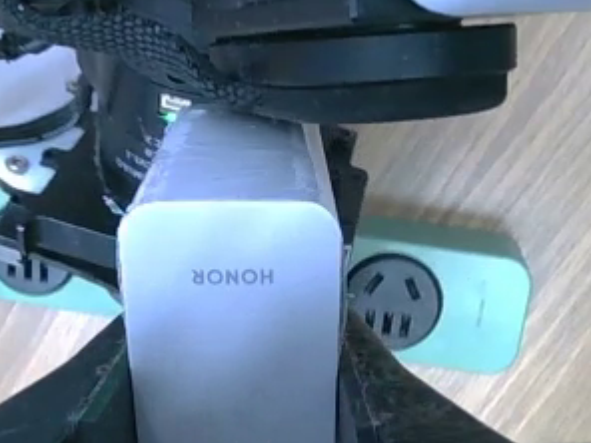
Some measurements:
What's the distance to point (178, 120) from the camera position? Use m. Looks like 0.142 metres.
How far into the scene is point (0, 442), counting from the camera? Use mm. About 81 millimetres from the camera.
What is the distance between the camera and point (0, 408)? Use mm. 93 millimetres or so.
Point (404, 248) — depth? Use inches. Its depth is about 10.8 inches.
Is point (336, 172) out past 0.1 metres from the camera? Yep.
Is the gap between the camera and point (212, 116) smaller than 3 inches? Nope.
